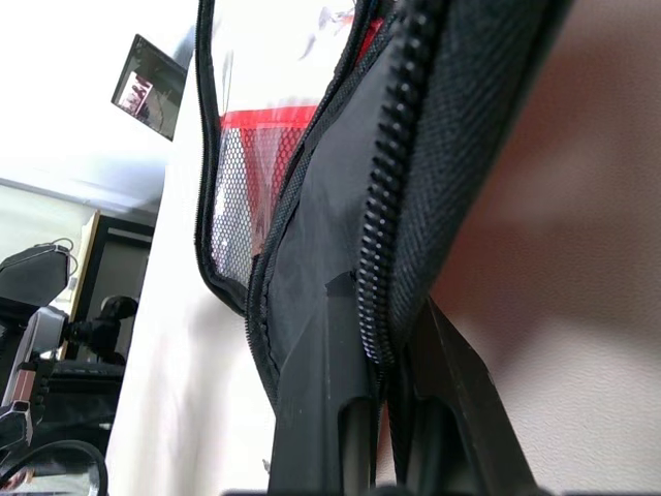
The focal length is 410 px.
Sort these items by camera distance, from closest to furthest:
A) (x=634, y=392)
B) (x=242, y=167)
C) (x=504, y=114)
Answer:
(x=504, y=114) < (x=634, y=392) < (x=242, y=167)

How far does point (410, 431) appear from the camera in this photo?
0.06 metres

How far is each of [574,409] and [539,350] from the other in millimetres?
16

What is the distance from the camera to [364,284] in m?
0.06

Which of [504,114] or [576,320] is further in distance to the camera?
[576,320]

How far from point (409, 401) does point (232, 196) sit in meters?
0.19

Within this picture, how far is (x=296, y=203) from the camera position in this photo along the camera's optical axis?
151 millimetres

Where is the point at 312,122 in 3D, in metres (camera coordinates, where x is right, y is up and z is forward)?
(-0.005, 0.052, 0.169)

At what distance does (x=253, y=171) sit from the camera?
22.8 cm

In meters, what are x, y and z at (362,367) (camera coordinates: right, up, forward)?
(0.006, -0.019, 0.064)

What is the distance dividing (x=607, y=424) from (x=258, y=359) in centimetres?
11.3

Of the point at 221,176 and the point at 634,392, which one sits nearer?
the point at 634,392

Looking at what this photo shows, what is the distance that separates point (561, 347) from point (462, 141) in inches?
3.10

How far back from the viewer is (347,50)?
169 mm

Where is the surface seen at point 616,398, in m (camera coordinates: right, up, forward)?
(0.071, -0.037, 0.098)

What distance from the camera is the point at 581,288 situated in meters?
0.10

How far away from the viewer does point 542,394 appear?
10.9 cm

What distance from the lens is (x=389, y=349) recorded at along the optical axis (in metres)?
0.07

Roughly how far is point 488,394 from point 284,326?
0.289 ft

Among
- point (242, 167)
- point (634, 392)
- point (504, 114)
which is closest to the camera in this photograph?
point (504, 114)

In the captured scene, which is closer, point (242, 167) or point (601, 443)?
point (601, 443)

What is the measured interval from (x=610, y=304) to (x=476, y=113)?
0.08 meters

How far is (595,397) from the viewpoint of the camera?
101mm
